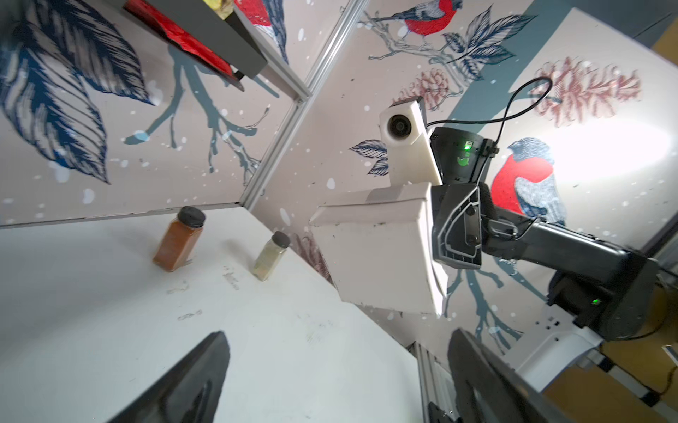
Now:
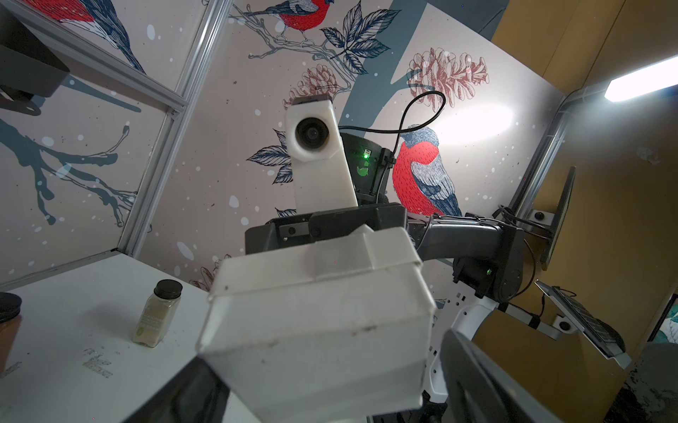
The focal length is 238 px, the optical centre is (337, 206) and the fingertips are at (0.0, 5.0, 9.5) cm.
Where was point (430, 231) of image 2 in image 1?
[534, 229]
